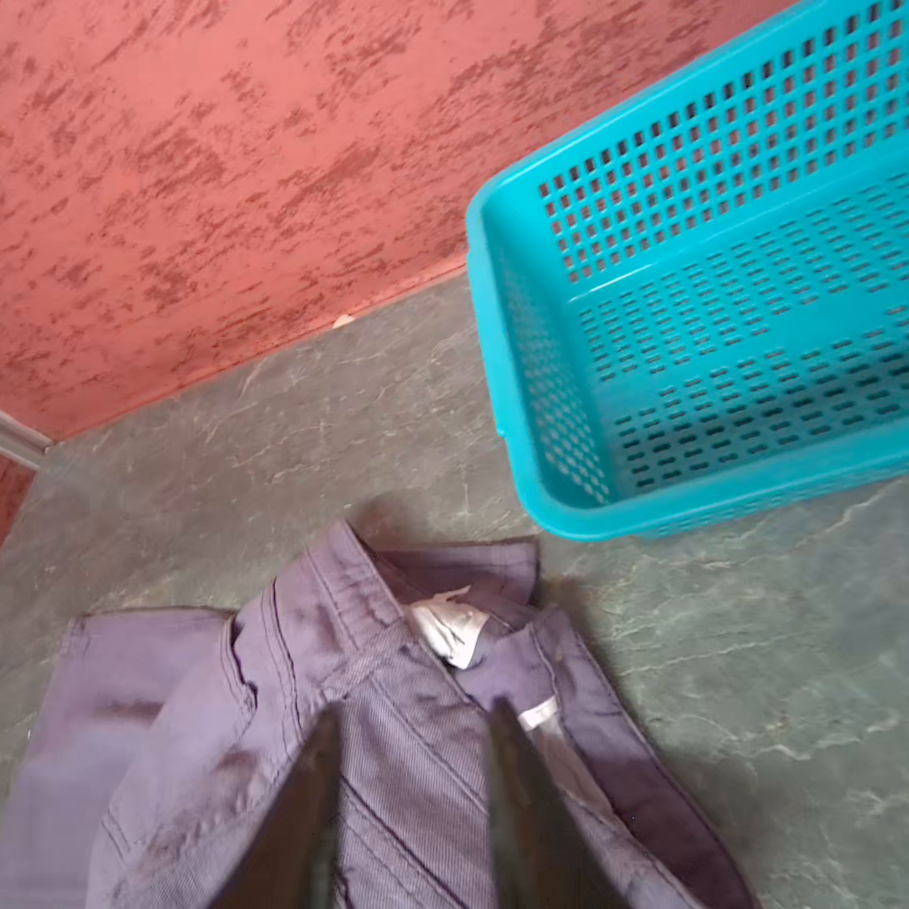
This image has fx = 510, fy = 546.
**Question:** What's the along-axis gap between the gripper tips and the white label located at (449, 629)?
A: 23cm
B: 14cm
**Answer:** B: 14cm

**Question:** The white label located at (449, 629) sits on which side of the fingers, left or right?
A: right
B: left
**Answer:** A: right

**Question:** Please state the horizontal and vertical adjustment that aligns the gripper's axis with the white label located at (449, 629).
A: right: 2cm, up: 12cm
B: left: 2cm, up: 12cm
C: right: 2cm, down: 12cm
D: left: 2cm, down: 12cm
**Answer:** C: right: 2cm, down: 12cm

